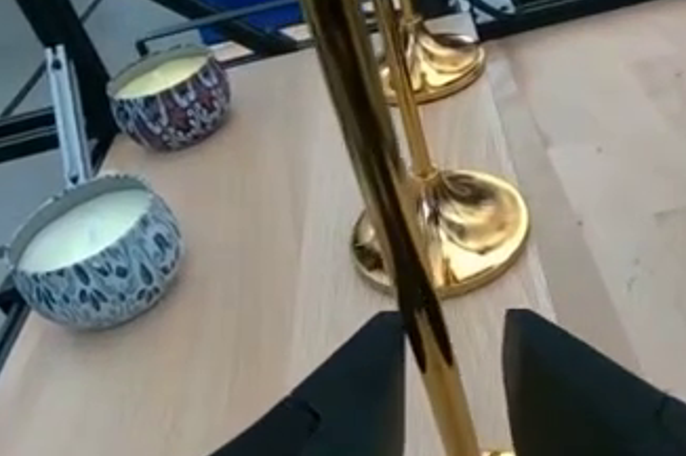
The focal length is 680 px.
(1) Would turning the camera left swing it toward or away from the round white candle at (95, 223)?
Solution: Toward
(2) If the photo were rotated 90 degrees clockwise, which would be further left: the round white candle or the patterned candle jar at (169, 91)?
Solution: The round white candle
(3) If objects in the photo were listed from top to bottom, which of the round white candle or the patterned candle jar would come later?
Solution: The round white candle
